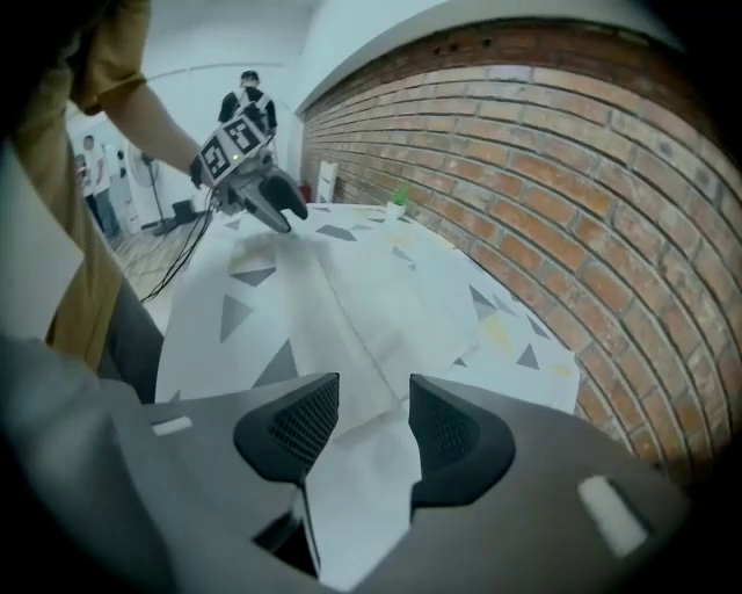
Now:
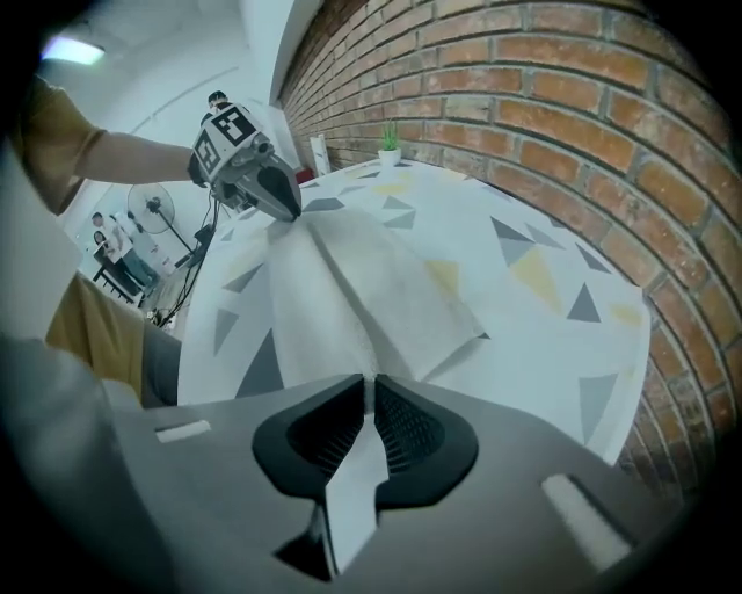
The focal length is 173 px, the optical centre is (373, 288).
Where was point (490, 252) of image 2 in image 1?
[467, 309]
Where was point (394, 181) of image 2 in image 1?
[399, 233]
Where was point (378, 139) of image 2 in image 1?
[388, 190]
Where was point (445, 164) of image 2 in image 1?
[440, 231]
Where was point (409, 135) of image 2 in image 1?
[417, 198]
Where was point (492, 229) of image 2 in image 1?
[469, 293]
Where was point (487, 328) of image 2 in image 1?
[462, 359]
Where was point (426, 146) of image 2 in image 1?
[428, 212]
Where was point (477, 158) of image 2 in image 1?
[466, 235]
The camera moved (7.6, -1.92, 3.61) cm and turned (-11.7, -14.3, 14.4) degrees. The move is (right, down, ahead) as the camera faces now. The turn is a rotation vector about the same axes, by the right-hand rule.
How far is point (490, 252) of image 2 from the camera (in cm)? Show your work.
Match in image 1: (467, 309)
Lens distortion: too large to triangulate
Estimated depth ≈ 18.8 cm
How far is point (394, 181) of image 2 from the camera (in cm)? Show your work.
Match in image 1: (399, 233)
Lens distortion: too large to triangulate
Estimated depth ≈ 36.6 cm
